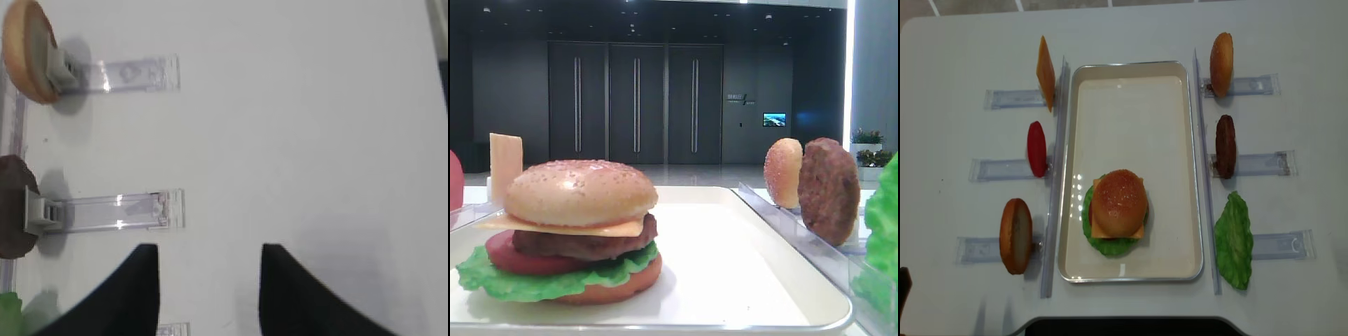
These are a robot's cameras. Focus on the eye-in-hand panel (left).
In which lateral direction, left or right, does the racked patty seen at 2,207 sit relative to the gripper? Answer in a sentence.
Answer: To bring the tool in line with the racked patty seen at 2,207, nudge it left.
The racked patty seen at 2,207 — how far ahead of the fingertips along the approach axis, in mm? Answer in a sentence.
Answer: Counting only the direction the gripper points, the racked patty seen at 2,207 is ahead of the jaw tips by 195 mm.
